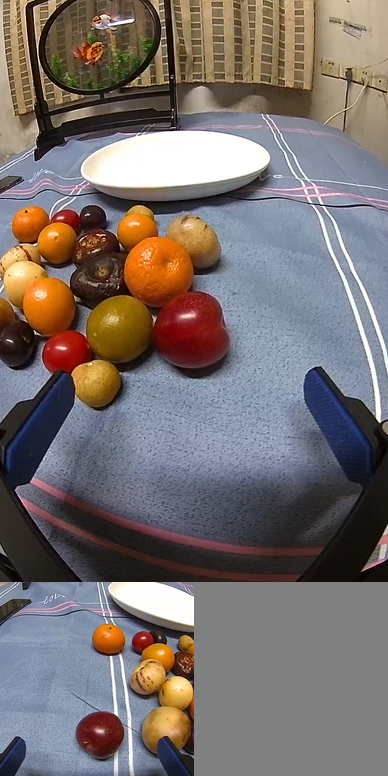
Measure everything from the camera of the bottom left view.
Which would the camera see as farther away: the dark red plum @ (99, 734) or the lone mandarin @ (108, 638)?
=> the lone mandarin
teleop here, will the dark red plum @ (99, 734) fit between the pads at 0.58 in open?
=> no
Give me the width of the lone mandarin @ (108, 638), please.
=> 1.7 in
